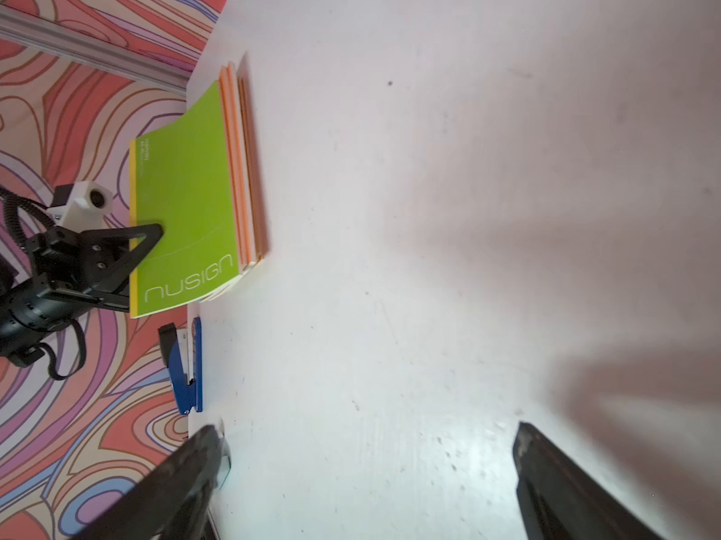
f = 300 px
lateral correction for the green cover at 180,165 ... left
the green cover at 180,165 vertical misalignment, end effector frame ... up: 3.2 cm
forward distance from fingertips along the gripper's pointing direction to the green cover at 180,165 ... 29.8 cm
